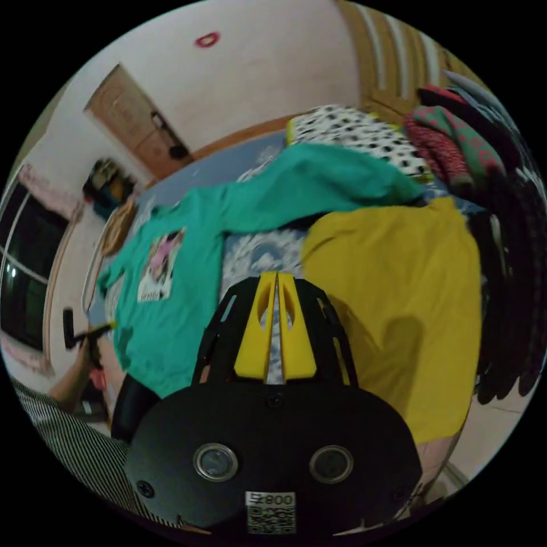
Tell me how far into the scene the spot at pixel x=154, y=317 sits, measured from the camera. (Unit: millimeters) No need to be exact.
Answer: Depth: 372mm.
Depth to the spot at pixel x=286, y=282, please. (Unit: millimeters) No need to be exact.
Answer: I'd say 107mm.
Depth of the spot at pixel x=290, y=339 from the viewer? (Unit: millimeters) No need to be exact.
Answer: Approximately 71mm.
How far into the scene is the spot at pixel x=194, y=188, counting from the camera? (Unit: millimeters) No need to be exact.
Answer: It's 484mm away.
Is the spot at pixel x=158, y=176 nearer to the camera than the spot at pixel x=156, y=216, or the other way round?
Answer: The spot at pixel x=156, y=216 is closer.
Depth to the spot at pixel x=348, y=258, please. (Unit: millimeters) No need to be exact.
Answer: Its depth is about 182mm.
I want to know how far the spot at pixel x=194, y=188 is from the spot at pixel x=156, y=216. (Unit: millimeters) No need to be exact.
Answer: About 208mm.
